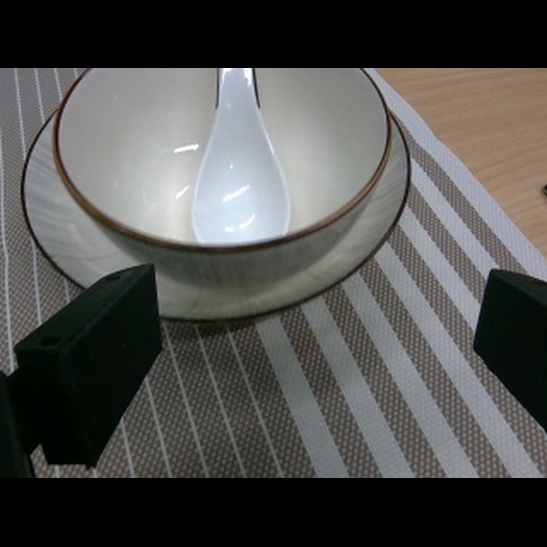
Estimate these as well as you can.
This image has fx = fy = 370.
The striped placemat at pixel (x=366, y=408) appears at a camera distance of one hundred forty-nine millimetres.
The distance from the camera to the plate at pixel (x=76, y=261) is one hundred fifty millimetres.
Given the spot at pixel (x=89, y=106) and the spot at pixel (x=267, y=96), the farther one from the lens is the spot at pixel (x=267, y=96).
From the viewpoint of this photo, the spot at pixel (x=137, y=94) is one hundred fifty-six millimetres away.
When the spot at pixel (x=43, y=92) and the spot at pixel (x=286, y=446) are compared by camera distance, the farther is the spot at pixel (x=43, y=92).
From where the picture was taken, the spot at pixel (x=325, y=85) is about one hundred fifty-six millimetres away.
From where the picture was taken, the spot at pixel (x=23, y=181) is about one hundred seventy millimetres away.
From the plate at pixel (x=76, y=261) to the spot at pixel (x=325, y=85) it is one hundred twenty-six millimetres.
